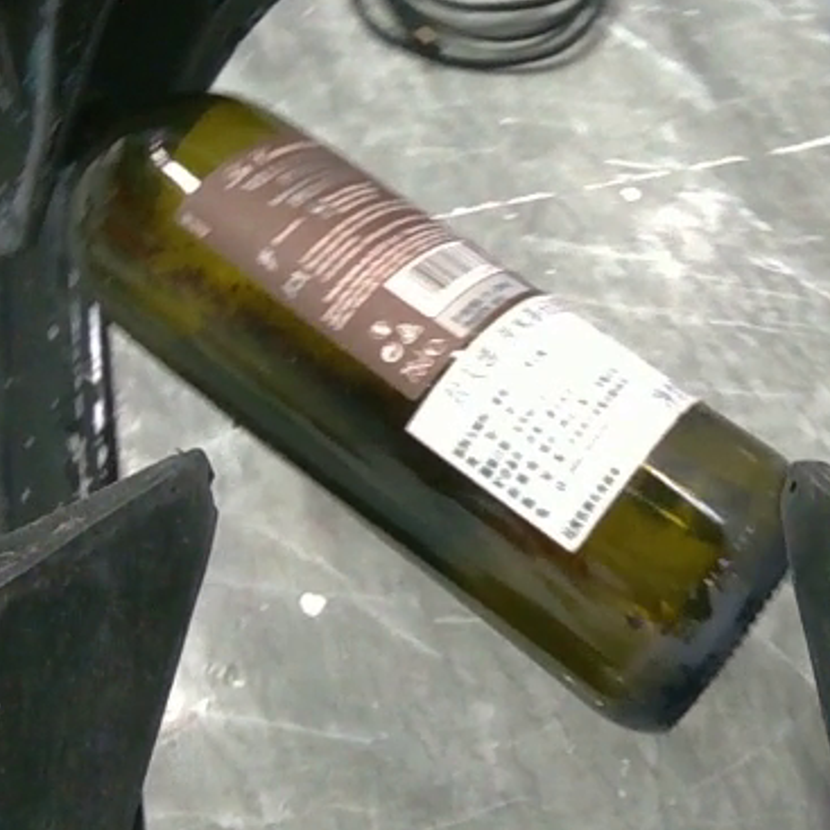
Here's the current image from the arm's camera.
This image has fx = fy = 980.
Along the viewing direction, how far away is the wine bottle located at <573, 491>?
A) 20.4 cm B) 31.0 cm
A)
how wide is the wine bottle located at <573, 491>, more than 5 cm?
A) No B) Yes
B)
